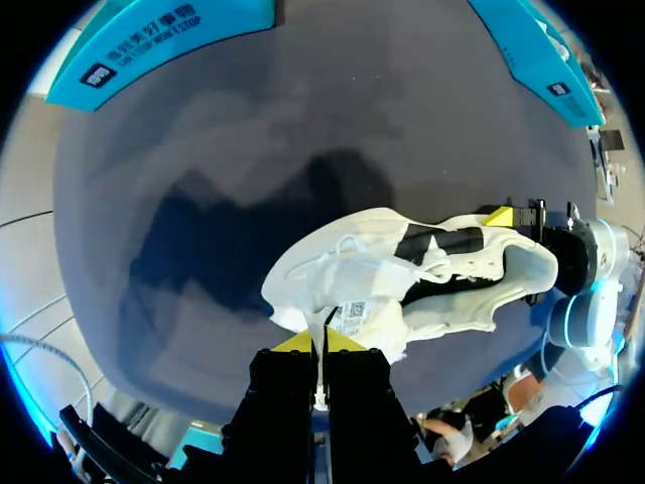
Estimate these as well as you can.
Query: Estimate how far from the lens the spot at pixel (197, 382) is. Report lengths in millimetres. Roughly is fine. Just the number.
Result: 253
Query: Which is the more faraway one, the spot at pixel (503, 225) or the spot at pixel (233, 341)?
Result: spot at pixel (233, 341)
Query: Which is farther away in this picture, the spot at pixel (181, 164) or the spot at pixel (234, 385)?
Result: spot at pixel (234, 385)
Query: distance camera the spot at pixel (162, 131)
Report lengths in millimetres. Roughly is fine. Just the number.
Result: 177
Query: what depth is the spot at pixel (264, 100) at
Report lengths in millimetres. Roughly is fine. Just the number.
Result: 180
